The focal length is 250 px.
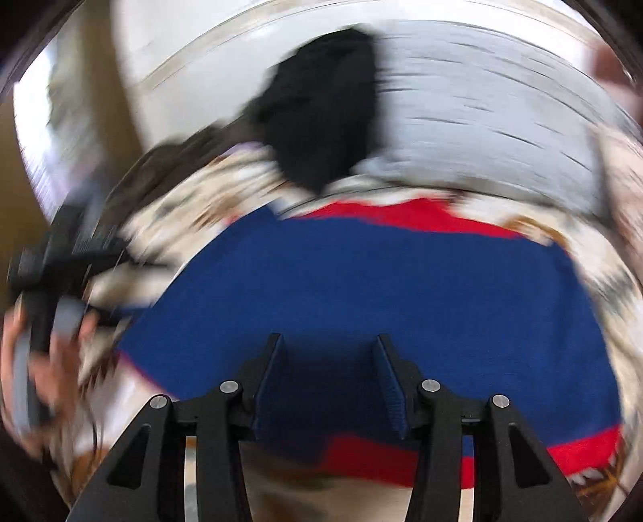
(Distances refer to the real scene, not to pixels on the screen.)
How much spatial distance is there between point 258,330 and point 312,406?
67 mm

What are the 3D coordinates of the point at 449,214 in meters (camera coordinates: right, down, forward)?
(0.140, -0.068, 0.250)

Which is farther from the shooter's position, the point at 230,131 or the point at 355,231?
the point at 230,131

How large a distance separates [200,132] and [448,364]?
76.9 centimetres

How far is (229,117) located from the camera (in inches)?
30.12

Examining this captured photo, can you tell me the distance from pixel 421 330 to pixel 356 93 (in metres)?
0.372

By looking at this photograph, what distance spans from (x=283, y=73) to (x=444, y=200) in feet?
1.674

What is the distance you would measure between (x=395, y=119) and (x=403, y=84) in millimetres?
69

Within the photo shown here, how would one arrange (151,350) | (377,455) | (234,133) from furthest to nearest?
(234,133), (151,350), (377,455)

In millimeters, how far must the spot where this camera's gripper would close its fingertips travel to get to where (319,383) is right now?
32

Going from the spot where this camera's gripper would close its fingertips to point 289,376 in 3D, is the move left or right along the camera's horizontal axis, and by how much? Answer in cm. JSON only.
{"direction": "left", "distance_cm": 2.4}

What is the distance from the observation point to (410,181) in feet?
1.139

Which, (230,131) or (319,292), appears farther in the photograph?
(230,131)

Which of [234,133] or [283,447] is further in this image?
[234,133]

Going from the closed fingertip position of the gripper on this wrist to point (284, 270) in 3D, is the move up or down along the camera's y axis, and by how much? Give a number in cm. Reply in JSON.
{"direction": "up", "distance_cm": 4.0}

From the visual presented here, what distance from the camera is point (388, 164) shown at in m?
0.363

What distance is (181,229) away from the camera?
14.50 inches

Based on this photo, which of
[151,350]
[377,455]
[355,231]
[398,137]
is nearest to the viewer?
[377,455]

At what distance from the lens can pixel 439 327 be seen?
15.2 centimetres

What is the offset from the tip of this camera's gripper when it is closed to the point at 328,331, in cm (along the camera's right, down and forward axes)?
(0.1, 0.1, 3.3)

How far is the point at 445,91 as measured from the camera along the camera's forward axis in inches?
10.65

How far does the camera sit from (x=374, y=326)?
6.32 inches

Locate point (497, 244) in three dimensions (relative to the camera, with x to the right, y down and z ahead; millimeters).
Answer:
(166, -29, 197)

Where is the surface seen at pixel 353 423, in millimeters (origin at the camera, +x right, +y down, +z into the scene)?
(15, 85, 122)

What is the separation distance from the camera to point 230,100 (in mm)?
714

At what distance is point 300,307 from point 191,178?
1.792 feet

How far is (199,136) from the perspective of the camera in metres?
0.560
